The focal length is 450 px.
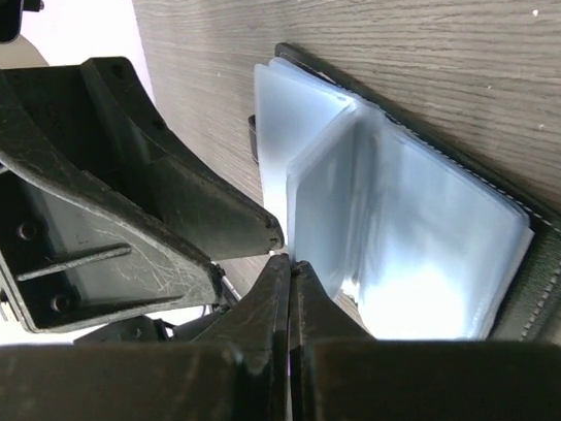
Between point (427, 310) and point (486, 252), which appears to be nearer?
point (486, 252)

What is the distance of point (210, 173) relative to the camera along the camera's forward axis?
0.187m

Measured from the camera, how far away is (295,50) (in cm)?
20.3

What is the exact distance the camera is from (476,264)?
0.396 feet

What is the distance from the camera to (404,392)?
0.102ft

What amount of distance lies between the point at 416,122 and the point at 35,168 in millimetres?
127

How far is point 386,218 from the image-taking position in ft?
0.517

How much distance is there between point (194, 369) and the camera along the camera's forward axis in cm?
3.3

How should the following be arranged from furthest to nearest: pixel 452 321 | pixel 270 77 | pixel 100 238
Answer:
pixel 270 77 → pixel 100 238 → pixel 452 321

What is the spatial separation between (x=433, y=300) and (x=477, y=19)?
0.084m

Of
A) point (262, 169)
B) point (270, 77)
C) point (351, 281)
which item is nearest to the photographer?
point (351, 281)

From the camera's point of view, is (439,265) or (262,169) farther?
(262,169)

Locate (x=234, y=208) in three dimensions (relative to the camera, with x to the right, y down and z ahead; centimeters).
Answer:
(-1.8, -0.1, 17.8)

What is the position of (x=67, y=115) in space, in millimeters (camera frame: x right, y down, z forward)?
(-91, -41, 195)

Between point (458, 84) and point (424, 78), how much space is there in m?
0.014

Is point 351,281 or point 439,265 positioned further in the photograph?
point 351,281

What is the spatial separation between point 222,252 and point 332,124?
71 millimetres

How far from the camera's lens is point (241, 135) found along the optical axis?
11.96 inches

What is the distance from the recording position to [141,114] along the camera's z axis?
201 mm

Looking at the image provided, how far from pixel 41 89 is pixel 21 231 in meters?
0.063

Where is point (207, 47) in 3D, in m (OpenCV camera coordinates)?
(-0.050, -0.114, 0.316)

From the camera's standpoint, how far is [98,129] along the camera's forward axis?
20.4cm

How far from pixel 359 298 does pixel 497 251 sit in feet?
0.272
